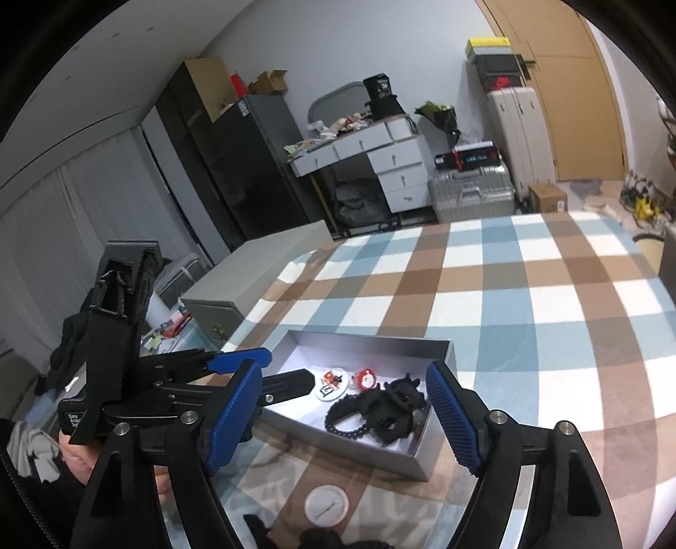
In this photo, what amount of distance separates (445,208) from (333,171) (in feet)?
3.980

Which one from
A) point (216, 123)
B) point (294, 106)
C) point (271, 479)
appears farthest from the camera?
point (294, 106)

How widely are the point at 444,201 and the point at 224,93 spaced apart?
7.469 ft

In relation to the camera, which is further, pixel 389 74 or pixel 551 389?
pixel 389 74

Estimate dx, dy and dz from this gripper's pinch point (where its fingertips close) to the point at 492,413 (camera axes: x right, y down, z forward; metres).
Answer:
(0.047, 0.003, -0.060)

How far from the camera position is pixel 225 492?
0.634ft

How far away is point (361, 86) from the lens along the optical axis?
1.495m

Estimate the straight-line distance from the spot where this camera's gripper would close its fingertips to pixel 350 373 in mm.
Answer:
156

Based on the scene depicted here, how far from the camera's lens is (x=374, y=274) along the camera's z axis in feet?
1.452

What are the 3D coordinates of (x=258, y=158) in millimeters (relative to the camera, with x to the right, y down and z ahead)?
(-694, -1085, 1810)

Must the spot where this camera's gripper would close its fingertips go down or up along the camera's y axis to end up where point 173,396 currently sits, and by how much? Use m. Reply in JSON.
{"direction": "down", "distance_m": 0.022}

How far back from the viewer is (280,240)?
0.720 m

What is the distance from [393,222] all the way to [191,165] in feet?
7.282

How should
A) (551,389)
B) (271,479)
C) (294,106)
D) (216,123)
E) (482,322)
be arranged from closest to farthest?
(551,389)
(271,479)
(482,322)
(216,123)
(294,106)

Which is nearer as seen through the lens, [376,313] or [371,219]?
[376,313]

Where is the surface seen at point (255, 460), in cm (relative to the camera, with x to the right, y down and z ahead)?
(-9.4, 17.6, 22.2)

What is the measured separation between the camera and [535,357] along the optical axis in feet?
0.633

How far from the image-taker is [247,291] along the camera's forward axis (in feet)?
1.694

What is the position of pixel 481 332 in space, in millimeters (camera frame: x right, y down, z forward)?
(145, 41, 250)

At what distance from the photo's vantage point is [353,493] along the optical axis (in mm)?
166

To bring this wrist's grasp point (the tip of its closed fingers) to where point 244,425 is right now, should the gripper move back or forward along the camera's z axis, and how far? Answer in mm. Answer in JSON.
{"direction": "back", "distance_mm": 44}

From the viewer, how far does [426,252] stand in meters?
0.433

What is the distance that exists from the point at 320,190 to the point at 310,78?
1042 millimetres

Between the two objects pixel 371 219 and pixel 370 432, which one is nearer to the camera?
pixel 370 432

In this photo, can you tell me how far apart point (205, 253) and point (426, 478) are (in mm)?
3465

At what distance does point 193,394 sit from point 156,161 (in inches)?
139.90

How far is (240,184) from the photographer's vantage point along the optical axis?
209.1 centimetres
